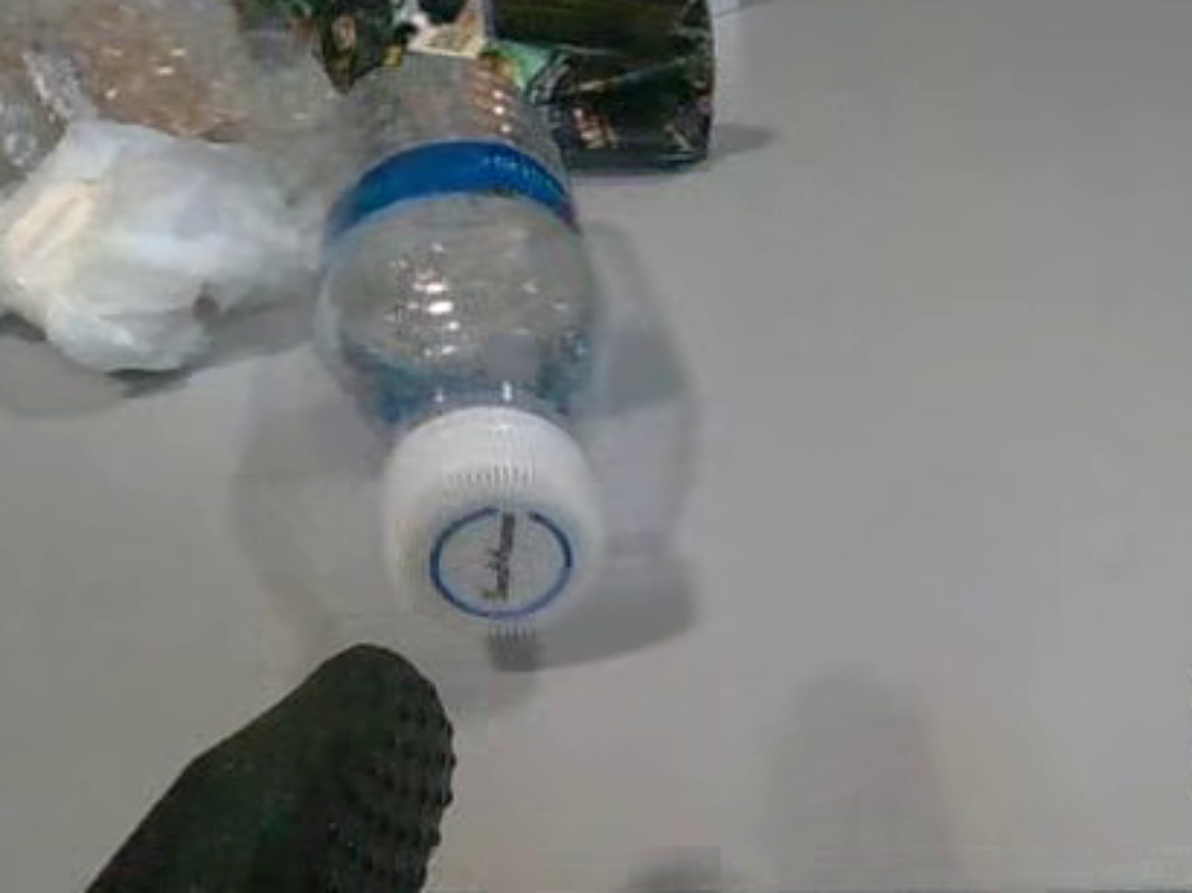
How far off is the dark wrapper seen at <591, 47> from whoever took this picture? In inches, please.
About 12.4 in.
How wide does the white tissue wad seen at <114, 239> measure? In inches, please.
Best guess: 2.4 in.
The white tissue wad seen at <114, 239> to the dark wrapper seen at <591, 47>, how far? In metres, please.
Estimated: 0.139 m.
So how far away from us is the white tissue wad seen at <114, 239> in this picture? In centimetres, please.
I'd estimate 23.8 cm.
